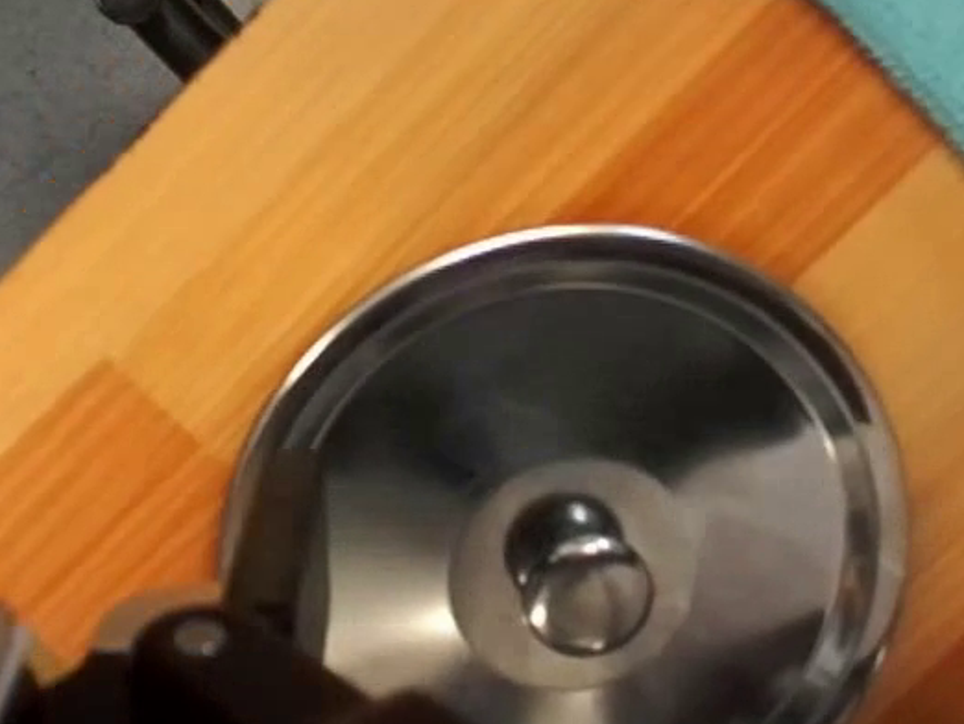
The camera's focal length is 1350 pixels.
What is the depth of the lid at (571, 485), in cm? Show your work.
Actual size ≈ 9.4 cm
Edge pixels: (303, 356), (890, 638)
Size in pixels = √((890 − 303)² + (638 − 356)²) = 651 px
Distance from the camera = focal length × actual size / size in pixels = 1350 × 9.4 / 651 = 19.5 cm
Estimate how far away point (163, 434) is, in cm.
18.6
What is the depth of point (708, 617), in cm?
19.5
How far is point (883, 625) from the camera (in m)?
0.196
